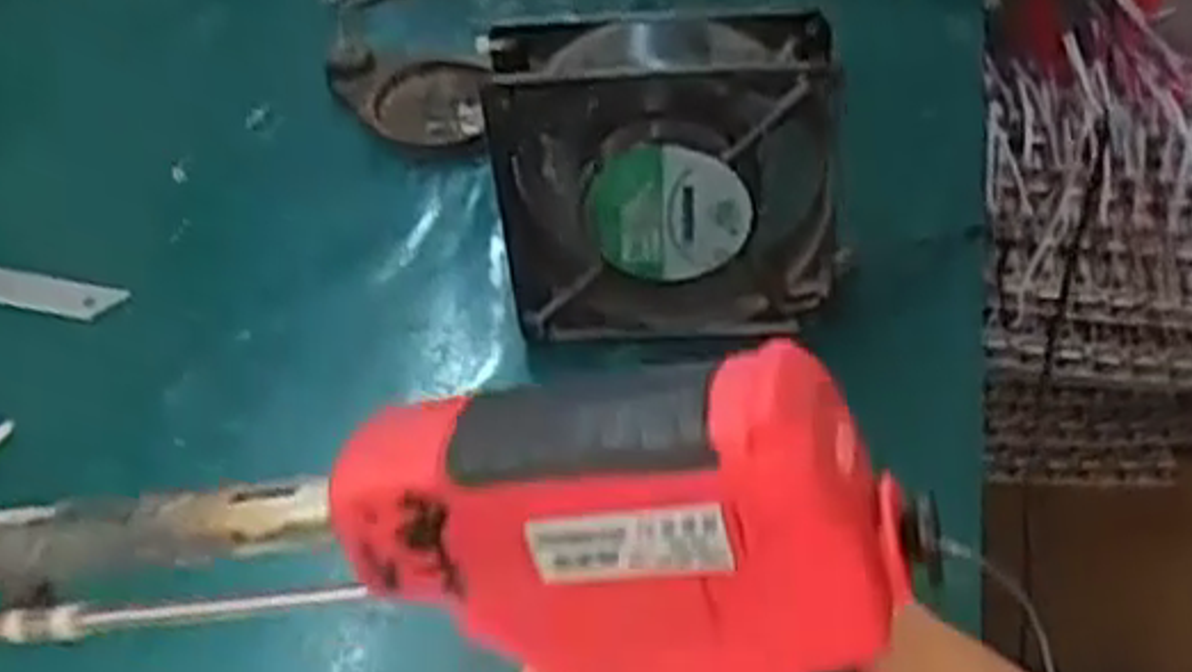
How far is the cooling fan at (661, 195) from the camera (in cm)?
53.9
